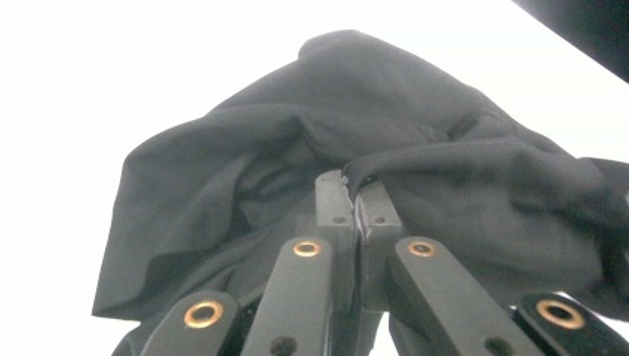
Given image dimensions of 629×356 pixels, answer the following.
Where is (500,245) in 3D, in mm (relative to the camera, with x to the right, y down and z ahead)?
(85, 31, 147)

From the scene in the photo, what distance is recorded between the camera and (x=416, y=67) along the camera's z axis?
0.680ft

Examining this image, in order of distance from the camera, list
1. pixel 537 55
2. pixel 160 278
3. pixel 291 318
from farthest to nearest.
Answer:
pixel 537 55
pixel 160 278
pixel 291 318

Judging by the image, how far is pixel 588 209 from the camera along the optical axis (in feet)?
0.559

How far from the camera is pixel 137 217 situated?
14.1 centimetres

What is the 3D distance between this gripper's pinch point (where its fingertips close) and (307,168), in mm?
58

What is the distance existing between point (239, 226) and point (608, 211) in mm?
194

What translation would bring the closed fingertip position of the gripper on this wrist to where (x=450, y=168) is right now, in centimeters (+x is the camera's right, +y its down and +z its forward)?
(5.0, -1.2, 2.8)

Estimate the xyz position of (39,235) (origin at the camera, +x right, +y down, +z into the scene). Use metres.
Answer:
(-0.128, 0.026, 0.148)

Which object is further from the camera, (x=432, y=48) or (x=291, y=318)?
(x=432, y=48)

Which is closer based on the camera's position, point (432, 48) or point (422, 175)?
point (422, 175)

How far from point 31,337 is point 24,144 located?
9.9 centimetres

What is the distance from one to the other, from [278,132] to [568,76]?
0.353 meters

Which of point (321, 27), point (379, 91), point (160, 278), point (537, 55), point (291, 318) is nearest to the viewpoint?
point (291, 318)

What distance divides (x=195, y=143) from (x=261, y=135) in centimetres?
3.2

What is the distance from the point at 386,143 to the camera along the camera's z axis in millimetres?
166

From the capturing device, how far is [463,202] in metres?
0.146

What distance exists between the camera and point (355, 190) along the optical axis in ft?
0.342

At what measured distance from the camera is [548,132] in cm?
28.2

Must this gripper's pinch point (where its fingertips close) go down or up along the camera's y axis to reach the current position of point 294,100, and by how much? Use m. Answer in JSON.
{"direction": "up", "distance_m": 0.051}

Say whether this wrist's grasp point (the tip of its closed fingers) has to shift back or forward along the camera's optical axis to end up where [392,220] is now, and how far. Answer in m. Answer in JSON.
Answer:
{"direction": "back", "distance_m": 0.031}

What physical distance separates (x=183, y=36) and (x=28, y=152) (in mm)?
127

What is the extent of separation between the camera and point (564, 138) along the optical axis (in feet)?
0.933

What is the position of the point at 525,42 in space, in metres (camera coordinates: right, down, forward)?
(0.236, -0.152, 0.357)

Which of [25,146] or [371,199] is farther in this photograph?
[25,146]

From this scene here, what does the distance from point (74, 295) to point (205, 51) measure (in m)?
0.175

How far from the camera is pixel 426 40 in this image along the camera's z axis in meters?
0.313
